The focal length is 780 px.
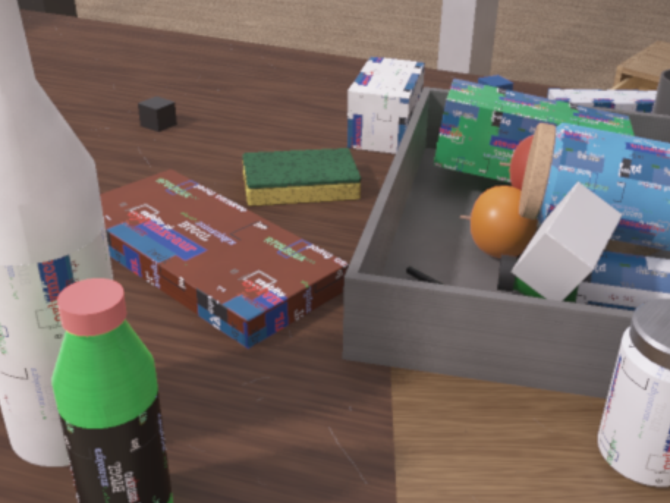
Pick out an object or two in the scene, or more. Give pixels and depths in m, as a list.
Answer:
- box (568, 244): 0.537 m
- bottle (112, 418): 0.410 m

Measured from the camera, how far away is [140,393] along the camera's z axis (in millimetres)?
414

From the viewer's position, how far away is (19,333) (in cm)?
45.9

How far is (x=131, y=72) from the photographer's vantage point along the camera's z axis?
1.116 meters

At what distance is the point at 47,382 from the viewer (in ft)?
1.572

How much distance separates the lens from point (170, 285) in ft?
2.162

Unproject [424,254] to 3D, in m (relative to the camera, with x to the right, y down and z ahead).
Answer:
(0.083, 0.003, 0.720)

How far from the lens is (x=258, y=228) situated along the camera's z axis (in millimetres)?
710

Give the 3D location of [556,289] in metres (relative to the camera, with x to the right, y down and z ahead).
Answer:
(0.162, 0.028, 0.561)

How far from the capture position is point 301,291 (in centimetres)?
63.0

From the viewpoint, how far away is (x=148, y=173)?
85.7 cm

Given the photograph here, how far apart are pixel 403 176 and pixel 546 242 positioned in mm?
237
